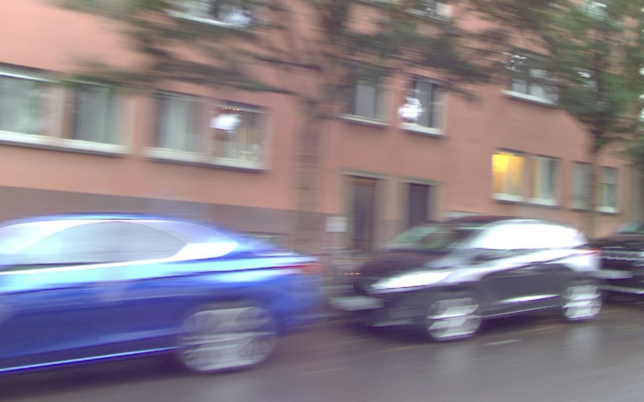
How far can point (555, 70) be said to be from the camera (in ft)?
37.7

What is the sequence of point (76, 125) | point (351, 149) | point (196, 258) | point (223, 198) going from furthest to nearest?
point (76, 125)
point (351, 149)
point (223, 198)
point (196, 258)

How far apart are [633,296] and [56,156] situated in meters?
10.6

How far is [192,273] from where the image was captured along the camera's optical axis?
5024mm

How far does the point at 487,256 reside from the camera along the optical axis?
276 inches

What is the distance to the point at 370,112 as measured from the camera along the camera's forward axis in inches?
585

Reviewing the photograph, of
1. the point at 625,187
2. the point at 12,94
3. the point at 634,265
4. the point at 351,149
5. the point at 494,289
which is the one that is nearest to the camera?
the point at 494,289

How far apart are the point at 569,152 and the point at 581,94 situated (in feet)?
20.4

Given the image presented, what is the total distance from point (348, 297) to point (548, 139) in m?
12.6

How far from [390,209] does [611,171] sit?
29.7 ft

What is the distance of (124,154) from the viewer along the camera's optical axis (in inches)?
431

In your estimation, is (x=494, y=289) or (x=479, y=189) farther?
(x=479, y=189)

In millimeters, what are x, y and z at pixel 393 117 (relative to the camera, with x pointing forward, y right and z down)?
(14430, 1796, -2044)

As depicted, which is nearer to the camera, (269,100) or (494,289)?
(494,289)

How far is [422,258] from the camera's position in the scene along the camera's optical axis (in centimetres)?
686

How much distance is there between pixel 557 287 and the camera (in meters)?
7.79

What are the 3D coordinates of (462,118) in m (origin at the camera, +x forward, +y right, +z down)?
(15.65, 3.80, -2.17)

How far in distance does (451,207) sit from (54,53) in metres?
10.3

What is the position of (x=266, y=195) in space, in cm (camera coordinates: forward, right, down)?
(1259, -127, -13)

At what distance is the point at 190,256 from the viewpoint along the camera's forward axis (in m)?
5.02

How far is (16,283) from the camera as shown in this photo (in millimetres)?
4177

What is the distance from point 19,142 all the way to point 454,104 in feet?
35.6

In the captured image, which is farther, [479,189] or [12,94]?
[479,189]
